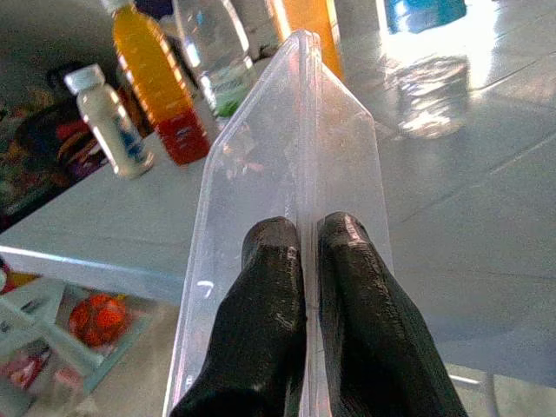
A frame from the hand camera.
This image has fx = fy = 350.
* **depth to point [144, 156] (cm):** 46.4
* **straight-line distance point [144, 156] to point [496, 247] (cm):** 41.5
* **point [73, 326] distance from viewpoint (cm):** 108.3
